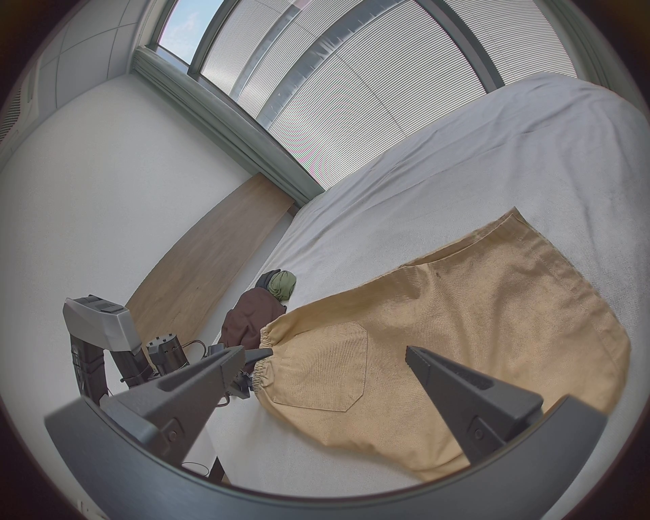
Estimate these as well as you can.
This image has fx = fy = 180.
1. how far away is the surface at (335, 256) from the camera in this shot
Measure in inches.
18.6 in.
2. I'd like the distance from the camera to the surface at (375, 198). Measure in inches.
20.7 in.
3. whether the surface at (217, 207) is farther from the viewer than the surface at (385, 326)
Yes.
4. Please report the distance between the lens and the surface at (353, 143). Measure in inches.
41.2 in.
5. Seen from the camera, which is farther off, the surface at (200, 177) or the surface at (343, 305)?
The surface at (200, 177).
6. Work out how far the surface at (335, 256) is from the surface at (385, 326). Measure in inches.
11.2 in.
